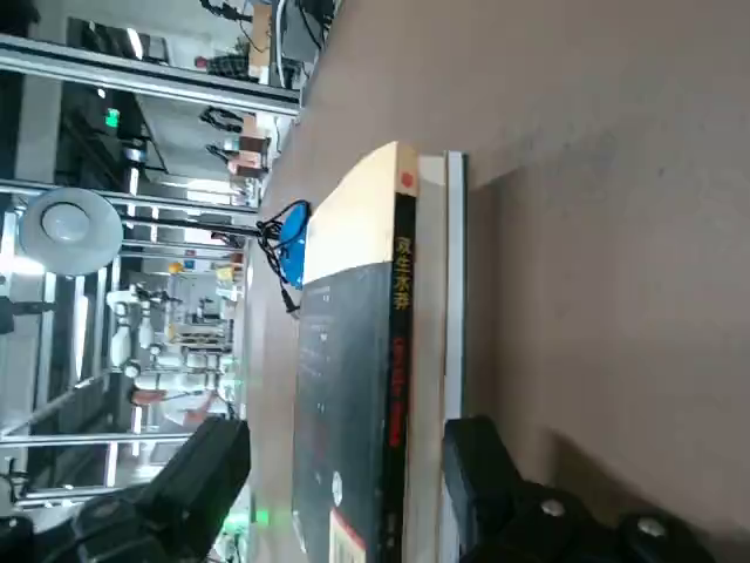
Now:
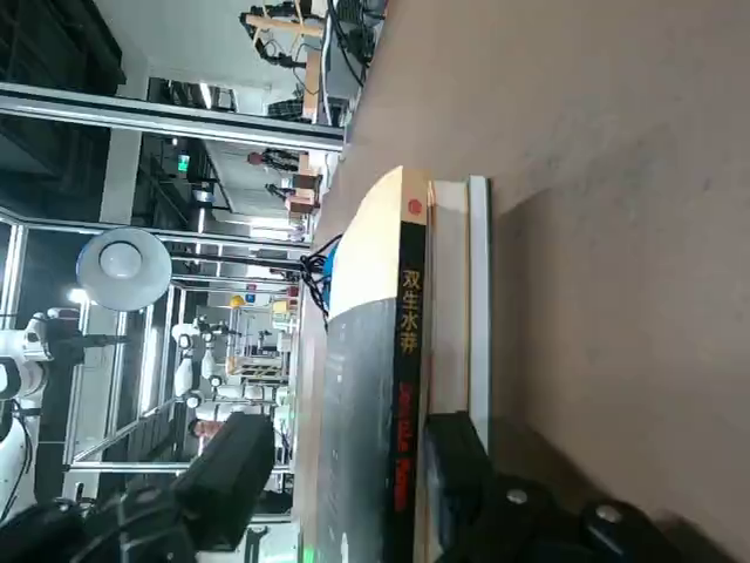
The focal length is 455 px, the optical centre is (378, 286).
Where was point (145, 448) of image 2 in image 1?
[78, 420]
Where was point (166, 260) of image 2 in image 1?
[117, 224]
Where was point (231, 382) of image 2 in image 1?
[171, 351]
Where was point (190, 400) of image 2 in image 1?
[129, 370]
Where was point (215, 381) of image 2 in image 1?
[154, 350]
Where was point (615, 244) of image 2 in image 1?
[584, 218]
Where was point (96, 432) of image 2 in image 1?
[23, 405]
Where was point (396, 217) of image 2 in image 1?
[390, 189]
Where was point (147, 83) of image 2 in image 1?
[65, 25]
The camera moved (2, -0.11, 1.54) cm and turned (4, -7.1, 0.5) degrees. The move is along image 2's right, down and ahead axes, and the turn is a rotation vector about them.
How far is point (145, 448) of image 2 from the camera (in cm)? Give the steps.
Match in image 1: (78, 420)
Lens distortion: small
Corrected for the turn = (78, 420) rotated by (-4, 7.1, -0.5) degrees = (149, 447)
Disparity in x = 149 − 145 = 4 px, too small to triangulate
Depth ≈ 525.4 cm
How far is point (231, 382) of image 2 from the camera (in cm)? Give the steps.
Match in image 1: (171, 351)
Lens distortion: small
Corrected for the turn = (171, 351) rotated by (-4, 7.1, -0.5) degrees = (234, 382)
Disparity in x = 234 − 231 = 3 px, too small to triangulate
Depth ≈ 366.2 cm
